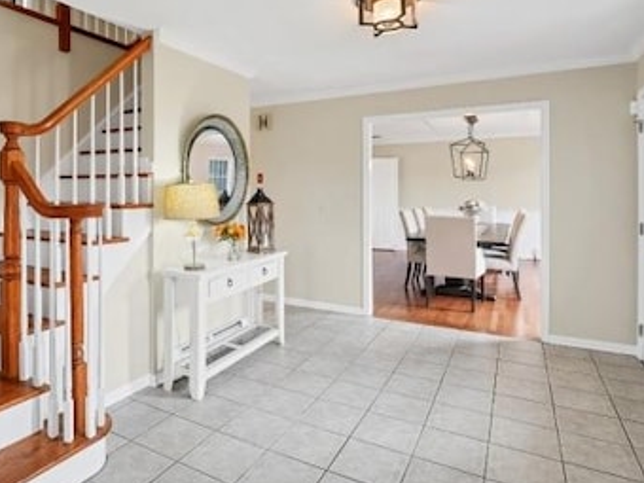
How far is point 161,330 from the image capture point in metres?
3.01

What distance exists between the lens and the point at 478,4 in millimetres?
2599

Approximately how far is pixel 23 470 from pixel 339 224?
11.6 feet

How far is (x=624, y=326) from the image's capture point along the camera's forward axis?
4.01 metres

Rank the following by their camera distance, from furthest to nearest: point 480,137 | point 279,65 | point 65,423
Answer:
point 480,137 > point 279,65 > point 65,423

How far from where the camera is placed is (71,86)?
10.5ft

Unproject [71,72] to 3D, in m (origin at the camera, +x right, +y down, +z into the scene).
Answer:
(-2.10, -1.41, 3.18)

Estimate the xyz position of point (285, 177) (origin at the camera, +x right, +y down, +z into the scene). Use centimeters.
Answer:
(-47, -79, 498)

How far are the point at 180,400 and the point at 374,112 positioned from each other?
3.25 meters

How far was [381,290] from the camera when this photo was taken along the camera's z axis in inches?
236

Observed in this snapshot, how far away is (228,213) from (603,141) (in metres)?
3.09

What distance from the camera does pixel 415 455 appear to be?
2.43 m

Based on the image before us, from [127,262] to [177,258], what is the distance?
0.44 m

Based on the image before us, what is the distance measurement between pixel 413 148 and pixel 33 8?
7740 millimetres

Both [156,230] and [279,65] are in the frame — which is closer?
[156,230]

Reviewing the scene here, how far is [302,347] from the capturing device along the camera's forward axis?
3.81 metres

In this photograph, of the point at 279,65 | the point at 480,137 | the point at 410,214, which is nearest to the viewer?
the point at 279,65

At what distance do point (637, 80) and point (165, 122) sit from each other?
3.63 metres

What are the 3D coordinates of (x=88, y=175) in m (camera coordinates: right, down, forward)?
(-1.77, -0.51, 2.99)

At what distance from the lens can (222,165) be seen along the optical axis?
11.0 ft

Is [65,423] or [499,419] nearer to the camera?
[65,423]

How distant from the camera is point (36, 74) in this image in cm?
292

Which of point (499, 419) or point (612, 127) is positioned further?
point (612, 127)
